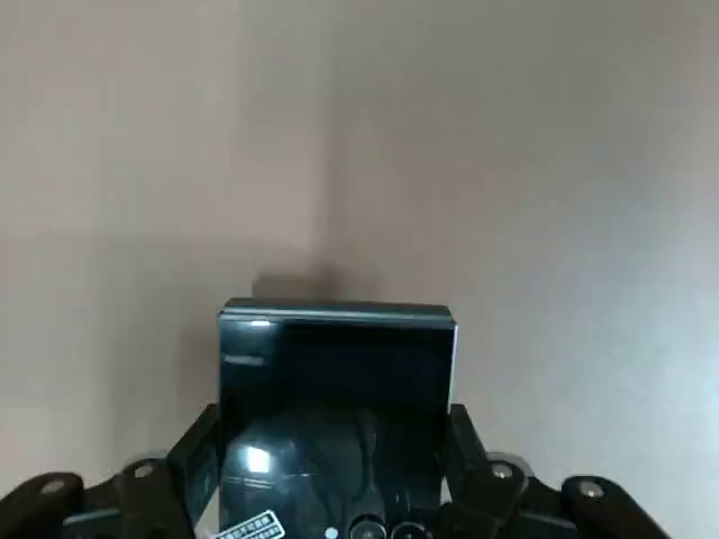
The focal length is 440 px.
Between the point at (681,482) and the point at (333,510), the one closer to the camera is the point at (333,510).
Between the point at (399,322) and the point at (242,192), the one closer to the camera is the point at (399,322).
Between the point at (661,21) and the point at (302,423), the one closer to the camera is the point at (302,423).
